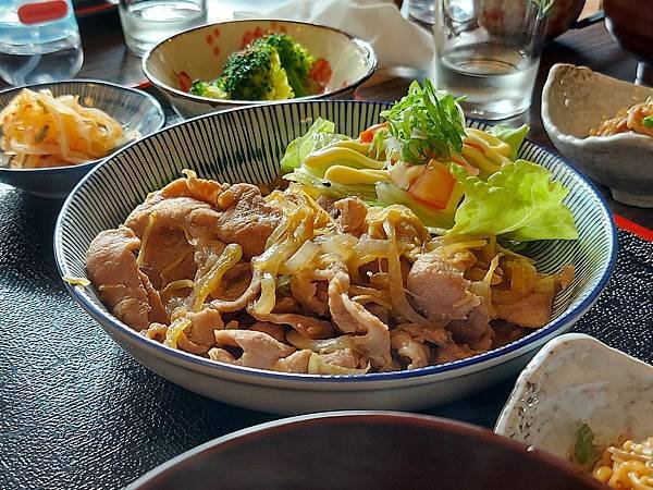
Prompt: Farther one, the spot at [616, 173] or the beige ceramic bowl seen at [234, 37]?
Response: The beige ceramic bowl seen at [234, 37]

Prompt: how about the spot at [102, 284], is it farther than 0.3 metres from the camera
Response: Yes

Prompt: Depth of the spot at [411, 108] from the viewer, in meters? A rough figure will do.
Response: Around 0.50 metres

Prompt: If I'm looking through this camera, how far away is the spot at [376, 1], in meters? A rough figure will do.
Response: Around 0.71 metres

Prompt: How far do you reckon the beige ceramic bowl seen at [234, 37] is from the spot at [102, 284], in meters? A rough figure will do.
Response: Around 0.25 metres

